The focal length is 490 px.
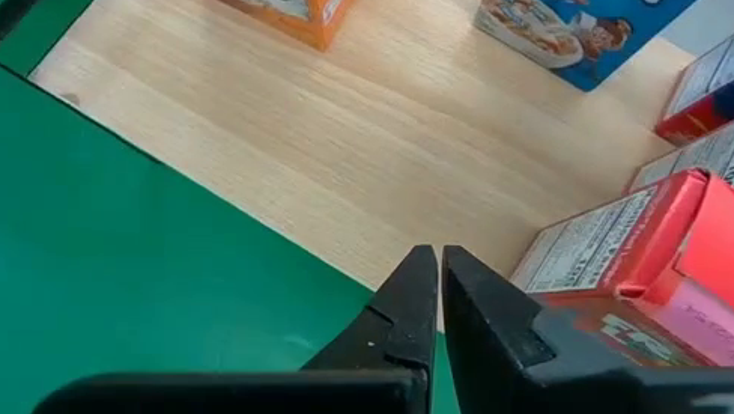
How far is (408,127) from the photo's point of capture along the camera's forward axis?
24.3 centimetres

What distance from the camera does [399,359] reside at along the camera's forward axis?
0.061m

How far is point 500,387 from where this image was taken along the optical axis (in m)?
0.064

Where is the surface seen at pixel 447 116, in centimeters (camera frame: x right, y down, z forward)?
(4.1, -4.6, 24.4)

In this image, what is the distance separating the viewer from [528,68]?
0.248 meters

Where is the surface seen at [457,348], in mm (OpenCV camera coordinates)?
(16, 25, 87)

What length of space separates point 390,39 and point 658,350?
0.623 feet

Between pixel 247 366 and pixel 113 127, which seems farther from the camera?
pixel 247 366

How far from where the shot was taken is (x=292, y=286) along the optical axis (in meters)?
0.376

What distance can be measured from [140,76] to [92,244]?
0.613 feet

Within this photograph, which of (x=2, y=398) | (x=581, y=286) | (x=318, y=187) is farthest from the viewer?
(x=2, y=398)

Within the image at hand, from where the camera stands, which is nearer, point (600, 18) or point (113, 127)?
point (600, 18)

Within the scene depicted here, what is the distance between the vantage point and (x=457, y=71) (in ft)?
0.815

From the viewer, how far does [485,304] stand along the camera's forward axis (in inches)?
2.96

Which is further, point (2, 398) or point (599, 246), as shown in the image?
point (2, 398)

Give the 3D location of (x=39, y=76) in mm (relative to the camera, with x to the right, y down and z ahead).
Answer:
(-159, -64, 248)

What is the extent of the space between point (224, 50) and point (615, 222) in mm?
200

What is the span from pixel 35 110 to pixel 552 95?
0.389m

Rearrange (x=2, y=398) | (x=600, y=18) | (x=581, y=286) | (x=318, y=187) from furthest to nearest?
(x=2, y=398)
(x=318, y=187)
(x=600, y=18)
(x=581, y=286)

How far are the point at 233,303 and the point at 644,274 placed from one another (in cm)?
31.5

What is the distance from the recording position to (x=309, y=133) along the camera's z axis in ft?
0.797

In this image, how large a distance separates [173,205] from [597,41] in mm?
316

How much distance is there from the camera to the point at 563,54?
0.747 ft
